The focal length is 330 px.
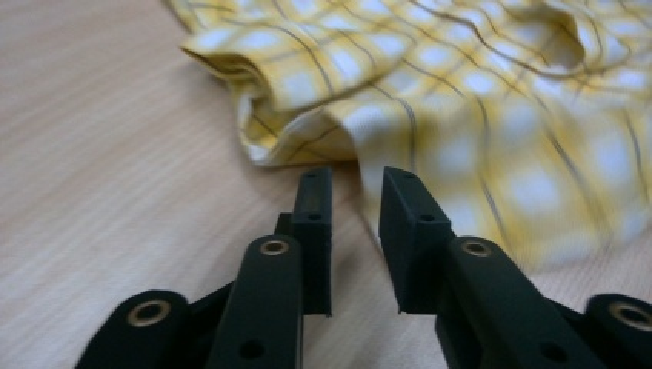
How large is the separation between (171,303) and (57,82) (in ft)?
0.502

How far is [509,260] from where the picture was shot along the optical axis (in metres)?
0.068

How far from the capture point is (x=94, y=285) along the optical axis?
4.44 inches

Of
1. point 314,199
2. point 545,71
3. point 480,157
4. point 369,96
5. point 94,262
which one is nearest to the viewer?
point 314,199

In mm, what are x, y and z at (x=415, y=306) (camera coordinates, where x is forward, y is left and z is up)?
(81, -22, -30)

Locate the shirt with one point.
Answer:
(431, 100)

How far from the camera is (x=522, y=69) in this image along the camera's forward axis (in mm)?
187

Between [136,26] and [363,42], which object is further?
[136,26]

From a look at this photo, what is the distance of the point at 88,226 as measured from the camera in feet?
0.403

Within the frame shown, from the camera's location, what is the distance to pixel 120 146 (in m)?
0.141

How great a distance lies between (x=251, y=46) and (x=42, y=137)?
9.6 cm

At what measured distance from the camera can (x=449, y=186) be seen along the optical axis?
133 millimetres

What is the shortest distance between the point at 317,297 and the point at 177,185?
8.4 centimetres

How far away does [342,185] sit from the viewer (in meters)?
0.139

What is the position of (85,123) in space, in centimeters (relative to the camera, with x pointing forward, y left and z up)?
(14.5, 10.5, 2.7)

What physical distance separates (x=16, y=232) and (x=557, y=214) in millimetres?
211

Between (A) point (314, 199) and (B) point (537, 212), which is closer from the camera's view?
(A) point (314, 199)

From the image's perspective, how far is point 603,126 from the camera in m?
0.166
